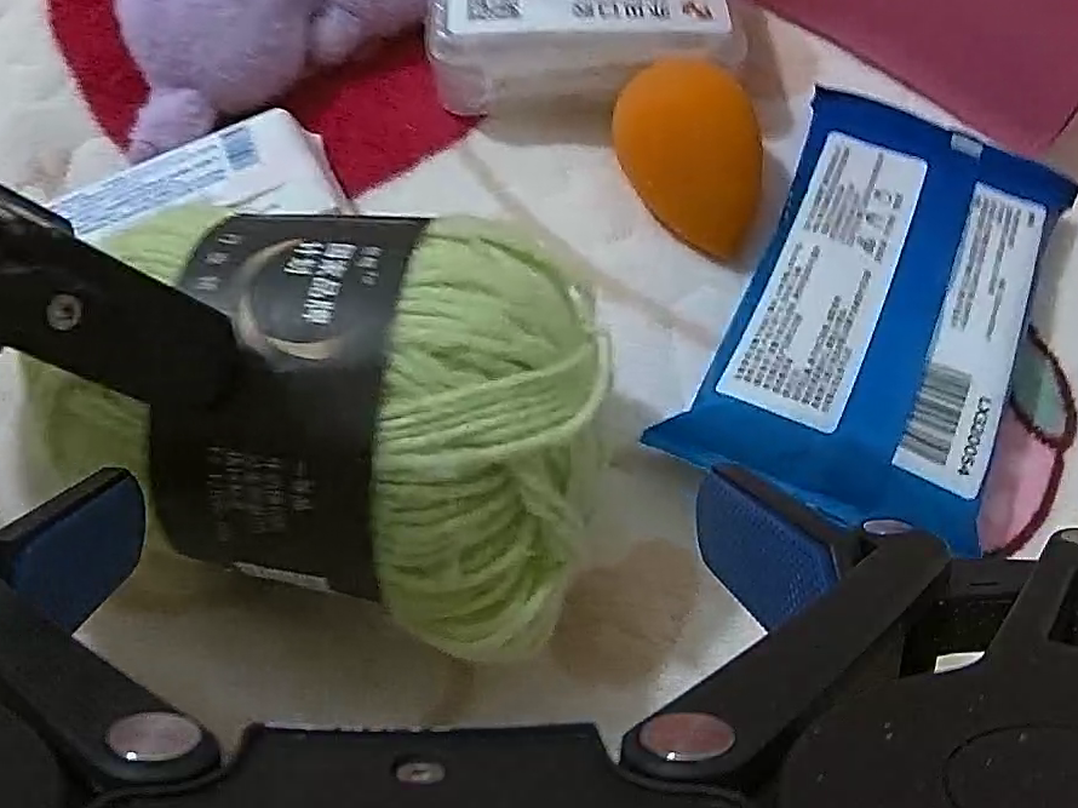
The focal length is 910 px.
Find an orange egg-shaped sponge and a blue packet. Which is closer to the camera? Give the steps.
Orange egg-shaped sponge: pixel (686, 130), depth ≈ 21.9 cm
Blue packet: pixel (860, 371), depth ≈ 18.2 cm
Comparison: 18.2 < 21.9
Closer to the camera: blue packet
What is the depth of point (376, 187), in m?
0.251
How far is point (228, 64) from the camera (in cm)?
25.4
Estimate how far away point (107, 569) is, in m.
0.112
